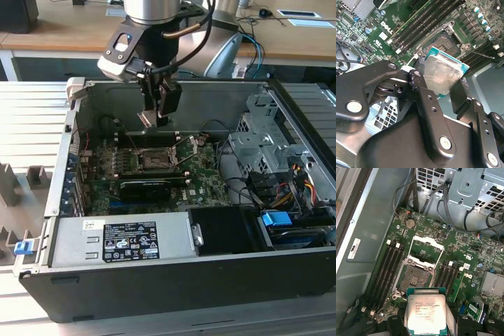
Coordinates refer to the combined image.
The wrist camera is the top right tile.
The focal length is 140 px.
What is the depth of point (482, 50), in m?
0.28
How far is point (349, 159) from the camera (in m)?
0.06
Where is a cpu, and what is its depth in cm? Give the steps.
Location: (442, 75)
Endpoints: (425, 64), (456, 82)
Size in the image = sqrt((456 - 425)**2 + (82 - 64)**2) = 36 px
Physical size ~ 3.9 cm
Depth = focal length * physical size / size in the image = 140 * 3.9 / 36 = 15.2 cm
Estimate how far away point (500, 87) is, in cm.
24.7
